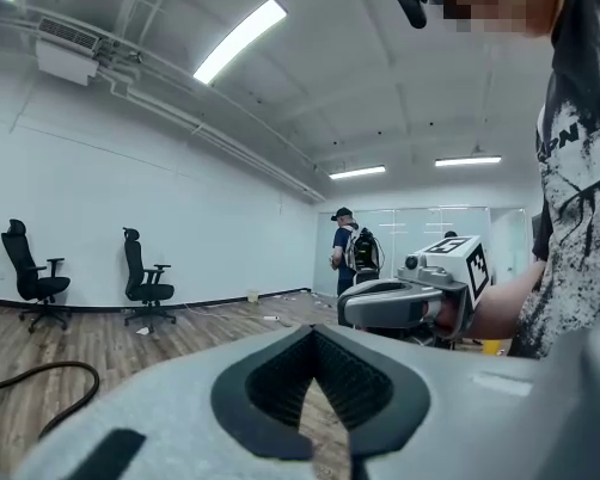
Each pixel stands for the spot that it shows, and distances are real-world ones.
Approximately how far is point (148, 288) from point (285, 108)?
366.6 centimetres

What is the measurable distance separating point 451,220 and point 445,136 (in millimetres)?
1794

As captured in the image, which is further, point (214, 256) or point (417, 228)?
point (417, 228)

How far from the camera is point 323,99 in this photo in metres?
2.666

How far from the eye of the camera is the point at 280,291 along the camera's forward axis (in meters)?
4.456

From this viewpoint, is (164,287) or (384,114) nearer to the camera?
(164,287)

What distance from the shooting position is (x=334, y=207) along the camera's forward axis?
513.9 cm

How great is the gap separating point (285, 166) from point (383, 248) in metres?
3.071

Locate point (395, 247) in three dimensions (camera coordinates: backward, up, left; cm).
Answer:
(-396.3, -18.8, -225.1)

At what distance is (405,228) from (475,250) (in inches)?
171.31

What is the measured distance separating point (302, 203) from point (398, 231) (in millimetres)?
2724

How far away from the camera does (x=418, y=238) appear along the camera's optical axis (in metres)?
3.652

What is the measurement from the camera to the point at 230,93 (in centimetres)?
251.0

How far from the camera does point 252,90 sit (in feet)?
8.448

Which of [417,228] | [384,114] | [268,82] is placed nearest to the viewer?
[268,82]

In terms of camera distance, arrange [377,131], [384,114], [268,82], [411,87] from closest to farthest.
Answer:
1. [411,87]
2. [268,82]
3. [384,114]
4. [377,131]

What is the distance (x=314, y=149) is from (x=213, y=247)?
3.379 metres

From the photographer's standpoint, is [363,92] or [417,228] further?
[417,228]

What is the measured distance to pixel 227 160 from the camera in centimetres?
322.3

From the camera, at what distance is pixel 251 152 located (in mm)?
2941

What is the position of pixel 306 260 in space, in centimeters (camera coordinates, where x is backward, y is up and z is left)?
(-527.9, -61.7, -19.3)

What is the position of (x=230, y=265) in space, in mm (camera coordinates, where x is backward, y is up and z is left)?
(-3329, -491, 1337)

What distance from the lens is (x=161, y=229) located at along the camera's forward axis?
2341 millimetres
